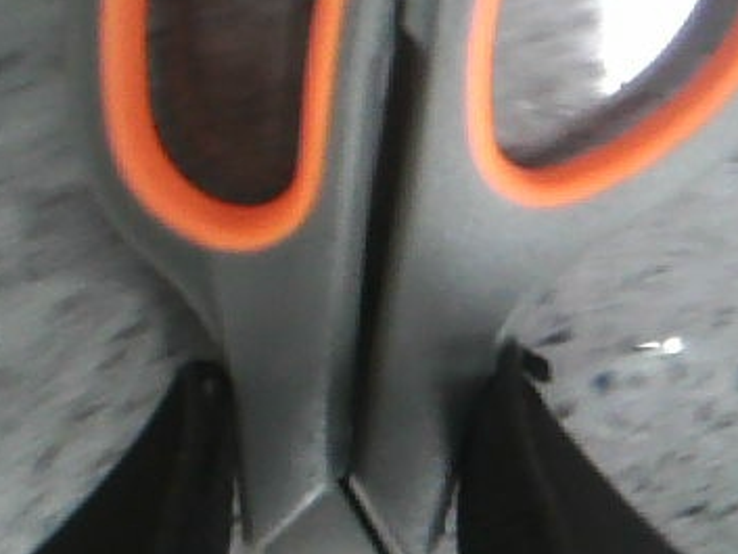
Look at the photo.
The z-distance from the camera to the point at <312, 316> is 0.114m.
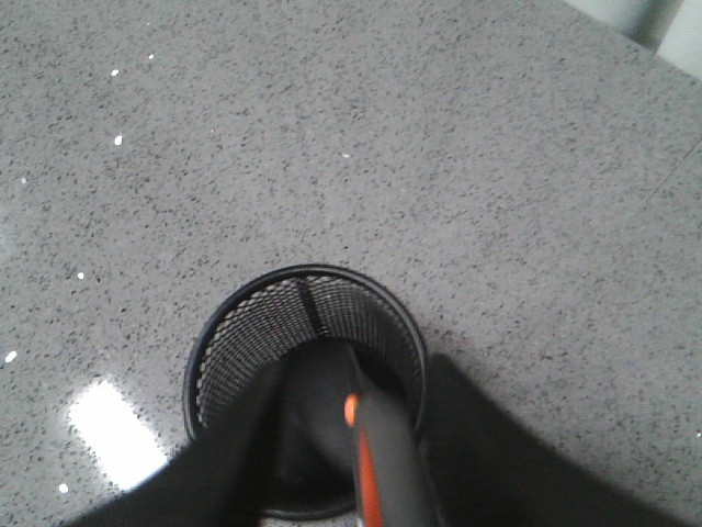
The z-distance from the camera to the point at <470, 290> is 0.304m.
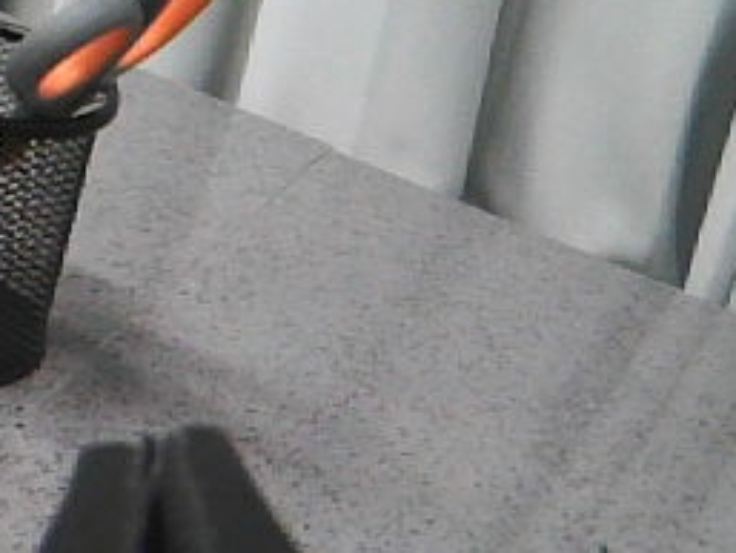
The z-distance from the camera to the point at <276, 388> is 0.505m.
